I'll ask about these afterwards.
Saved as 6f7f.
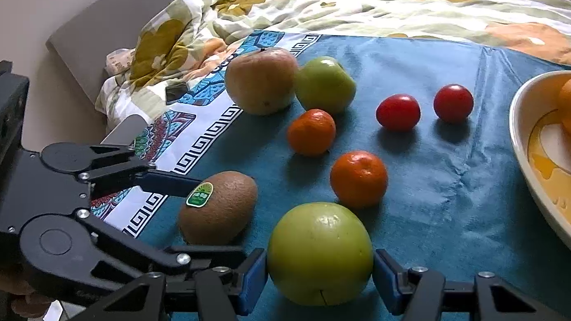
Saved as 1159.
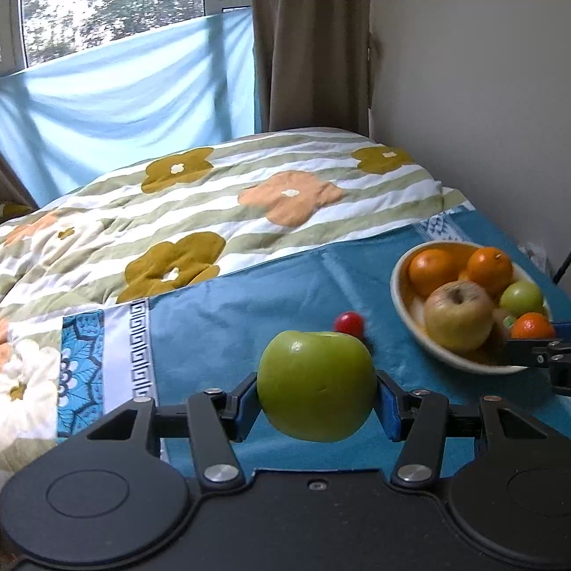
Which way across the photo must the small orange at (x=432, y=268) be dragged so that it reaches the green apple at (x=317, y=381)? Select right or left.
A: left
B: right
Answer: A
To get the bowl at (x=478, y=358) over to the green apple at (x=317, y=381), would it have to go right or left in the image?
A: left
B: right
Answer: A
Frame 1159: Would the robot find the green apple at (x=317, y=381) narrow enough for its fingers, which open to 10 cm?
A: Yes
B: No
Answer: A
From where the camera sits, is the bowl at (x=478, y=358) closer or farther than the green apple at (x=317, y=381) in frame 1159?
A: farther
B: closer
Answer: A
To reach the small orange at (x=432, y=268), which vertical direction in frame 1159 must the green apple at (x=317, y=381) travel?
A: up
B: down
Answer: A
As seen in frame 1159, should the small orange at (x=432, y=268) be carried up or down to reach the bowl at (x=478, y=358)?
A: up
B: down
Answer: B
